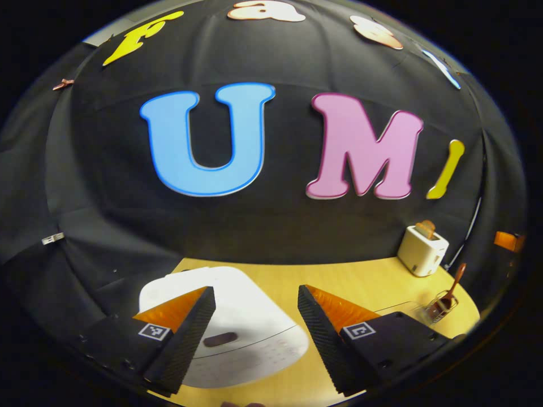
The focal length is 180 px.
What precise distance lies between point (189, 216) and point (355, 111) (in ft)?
1.821

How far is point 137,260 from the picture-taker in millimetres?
553

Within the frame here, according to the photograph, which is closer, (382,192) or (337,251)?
(382,192)

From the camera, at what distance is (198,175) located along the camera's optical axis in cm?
41.6

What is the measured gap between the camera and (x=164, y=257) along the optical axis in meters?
0.604

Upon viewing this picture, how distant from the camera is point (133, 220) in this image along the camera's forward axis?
483 millimetres

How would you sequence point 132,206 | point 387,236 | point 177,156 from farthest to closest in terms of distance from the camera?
point 387,236 > point 132,206 > point 177,156

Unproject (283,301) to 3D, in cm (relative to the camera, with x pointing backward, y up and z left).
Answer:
(-48.3, -34.2, -4.3)

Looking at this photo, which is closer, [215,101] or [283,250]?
[215,101]

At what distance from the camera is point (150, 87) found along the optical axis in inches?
11.67

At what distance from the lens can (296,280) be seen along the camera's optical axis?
0.573 m

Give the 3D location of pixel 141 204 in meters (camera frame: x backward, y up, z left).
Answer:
(-0.453, -0.001, 0.399)

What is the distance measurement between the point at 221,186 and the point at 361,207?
40.3 centimetres

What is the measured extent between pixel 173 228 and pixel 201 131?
13.70 inches

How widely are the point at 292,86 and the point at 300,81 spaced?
27 millimetres

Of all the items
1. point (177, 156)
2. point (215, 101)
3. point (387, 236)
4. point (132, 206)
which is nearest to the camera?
point (215, 101)

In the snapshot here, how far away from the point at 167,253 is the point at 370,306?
765 millimetres

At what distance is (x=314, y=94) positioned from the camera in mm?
342

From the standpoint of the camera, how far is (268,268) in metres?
0.628

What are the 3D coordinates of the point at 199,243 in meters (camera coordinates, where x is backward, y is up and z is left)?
(-0.553, -0.151, 0.236)

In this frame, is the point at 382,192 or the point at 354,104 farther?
the point at 382,192

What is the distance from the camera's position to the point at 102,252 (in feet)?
1.465

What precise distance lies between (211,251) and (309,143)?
1.602 feet
